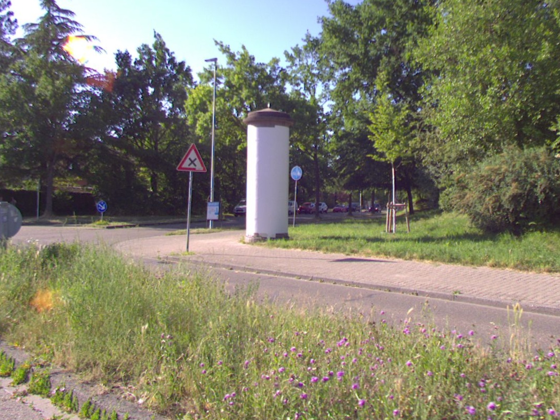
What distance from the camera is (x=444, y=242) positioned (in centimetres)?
1466

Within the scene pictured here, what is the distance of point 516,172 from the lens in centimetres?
1419

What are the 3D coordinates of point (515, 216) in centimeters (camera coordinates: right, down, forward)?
(633, 17, 1390)

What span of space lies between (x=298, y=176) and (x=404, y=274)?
525 inches

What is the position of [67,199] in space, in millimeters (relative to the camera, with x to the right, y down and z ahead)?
(-20333, -988, 51708)

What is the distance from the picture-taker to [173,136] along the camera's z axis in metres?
48.5

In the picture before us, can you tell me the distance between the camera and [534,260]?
35.4 feet

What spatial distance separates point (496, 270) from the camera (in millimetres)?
10833

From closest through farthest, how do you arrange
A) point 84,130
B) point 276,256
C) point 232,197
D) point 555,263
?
point 555,263
point 276,256
point 84,130
point 232,197

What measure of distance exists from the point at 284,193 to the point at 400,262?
546 cm

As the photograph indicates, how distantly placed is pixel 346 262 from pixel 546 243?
491cm

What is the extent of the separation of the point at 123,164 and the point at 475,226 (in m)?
32.5

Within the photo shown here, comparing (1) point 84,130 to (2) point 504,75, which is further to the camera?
(1) point 84,130

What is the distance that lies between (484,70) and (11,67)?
132 feet

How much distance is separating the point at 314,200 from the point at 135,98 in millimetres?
17095

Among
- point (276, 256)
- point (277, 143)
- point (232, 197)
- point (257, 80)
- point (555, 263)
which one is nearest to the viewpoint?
point (555, 263)

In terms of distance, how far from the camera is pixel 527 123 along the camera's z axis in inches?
759

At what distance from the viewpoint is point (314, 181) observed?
144 feet

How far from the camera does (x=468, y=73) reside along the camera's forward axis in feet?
66.0

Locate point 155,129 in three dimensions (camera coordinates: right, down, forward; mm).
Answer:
(-10112, -6409, 43366)

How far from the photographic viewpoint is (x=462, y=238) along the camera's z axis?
1474cm

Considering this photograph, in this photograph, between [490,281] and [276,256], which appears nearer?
[490,281]

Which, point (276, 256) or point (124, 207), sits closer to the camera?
point (276, 256)
